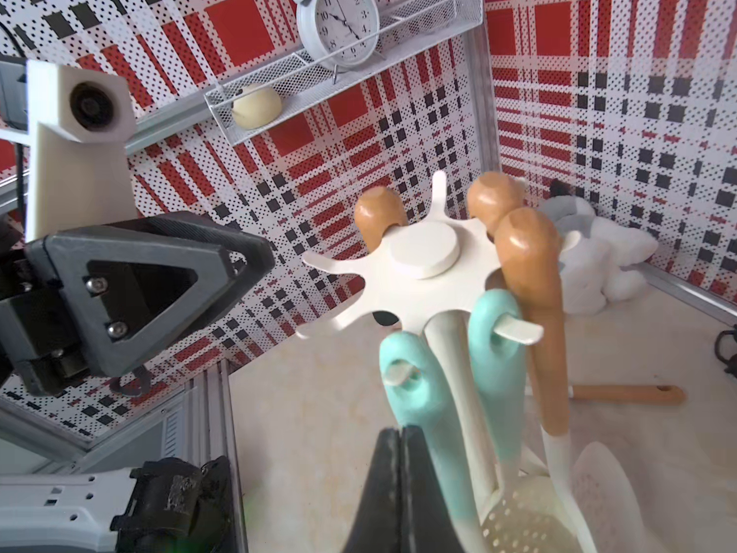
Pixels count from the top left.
Question: Depth of the spot at column 514, row 31 from the viewer, in centimeters? Tell me briefly.
Answer: Roughly 55.8 cm.

Question: Depth of the spot at column 403, row 457 from the viewer, in centimeters? Tell me briefly.
Answer: Roughly 8.1 cm.

Question: Depth of the spot at column 549, row 276 from the viewer, in centimeters? Tell me briefly.
Answer: Roughly 10.9 cm.

Question: Depth of the spot at column 408, row 455 from the viewer, in centimeters? Tell me briefly.
Answer: Roughly 8.1 cm.

Question: Depth of the spot at column 241, row 247 from the viewer, in centimeters? Tell me briefly.
Answer: Roughly 18.2 cm.

Question: Depth of the spot at column 533, row 45 from the viewer, in centimeters? Tell me briefly.
Answer: Roughly 53.9 cm.

